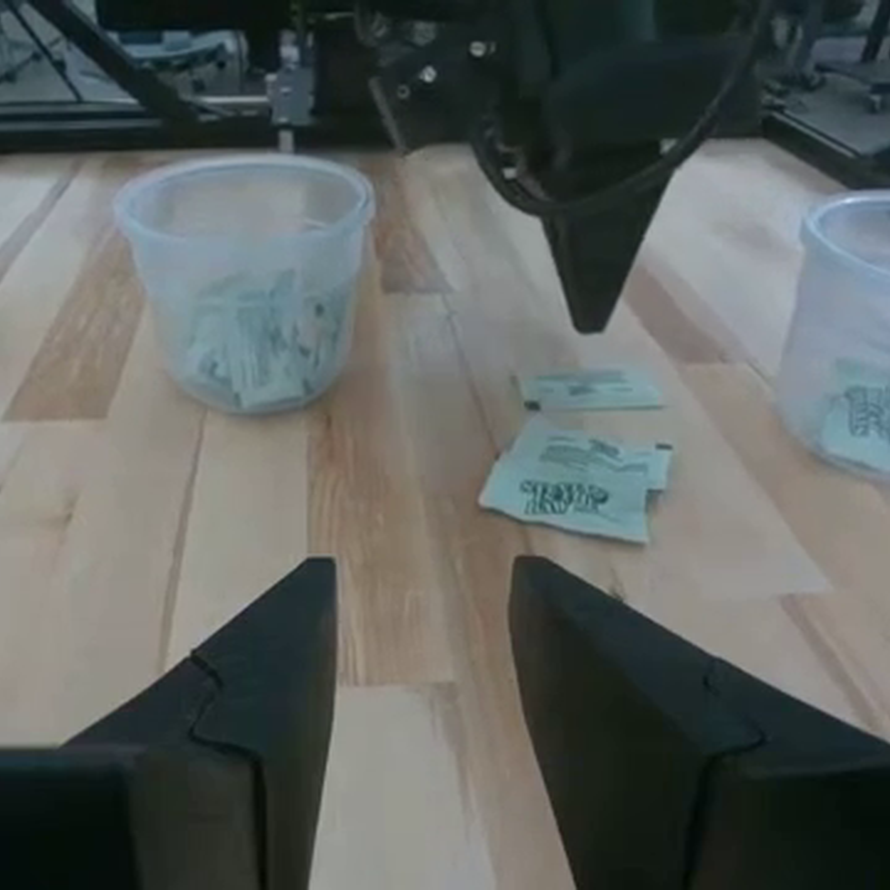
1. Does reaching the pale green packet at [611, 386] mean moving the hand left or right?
Confirmed: right.
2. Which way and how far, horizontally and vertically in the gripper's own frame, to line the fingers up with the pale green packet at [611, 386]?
You'd move 11.0cm to the right and 4.9cm down.
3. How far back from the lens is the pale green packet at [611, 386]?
Roughly 37.2cm.
